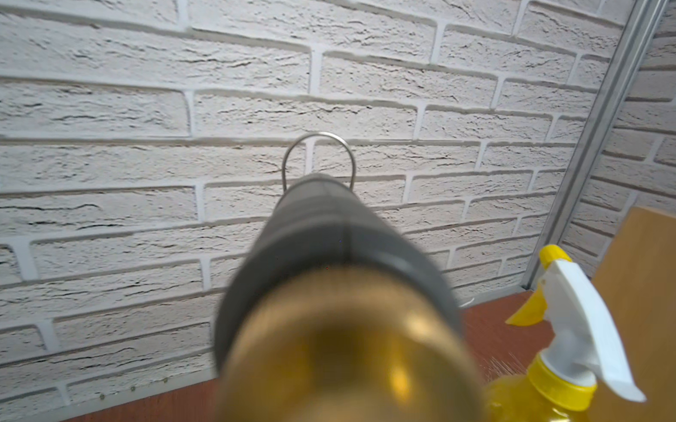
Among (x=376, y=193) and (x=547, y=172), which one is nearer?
(x=376, y=193)

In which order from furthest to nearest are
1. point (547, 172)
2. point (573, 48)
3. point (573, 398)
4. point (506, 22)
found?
point (547, 172) > point (573, 48) > point (506, 22) > point (573, 398)

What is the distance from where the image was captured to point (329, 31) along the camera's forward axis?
1.106 feet

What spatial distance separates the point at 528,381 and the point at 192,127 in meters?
0.354

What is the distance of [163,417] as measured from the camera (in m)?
0.322

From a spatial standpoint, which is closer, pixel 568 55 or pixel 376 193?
pixel 376 193

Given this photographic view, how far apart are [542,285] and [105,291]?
0.427 meters

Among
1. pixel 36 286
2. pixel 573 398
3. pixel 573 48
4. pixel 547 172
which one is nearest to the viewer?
pixel 573 398

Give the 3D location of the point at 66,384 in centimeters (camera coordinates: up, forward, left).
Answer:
(-20.4, 32.5, 34.3)

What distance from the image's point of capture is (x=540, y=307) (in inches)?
8.28

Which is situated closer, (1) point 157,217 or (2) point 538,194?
(1) point 157,217

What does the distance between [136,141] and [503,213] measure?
2.035 feet

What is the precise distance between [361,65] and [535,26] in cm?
29.7

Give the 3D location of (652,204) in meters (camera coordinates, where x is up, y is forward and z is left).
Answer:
(0.009, 0.555, -0.550)

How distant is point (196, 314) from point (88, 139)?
9.11 inches

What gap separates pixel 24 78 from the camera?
23.4 cm

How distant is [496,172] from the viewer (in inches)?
21.58

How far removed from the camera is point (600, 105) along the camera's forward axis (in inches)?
23.22

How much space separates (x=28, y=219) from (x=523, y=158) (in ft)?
2.357

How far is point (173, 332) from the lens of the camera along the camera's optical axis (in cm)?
36.9

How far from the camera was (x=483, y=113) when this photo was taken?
484 millimetres

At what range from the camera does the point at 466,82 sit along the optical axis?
0.449 m

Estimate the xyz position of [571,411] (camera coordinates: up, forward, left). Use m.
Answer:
(-0.114, 0.177, -0.140)
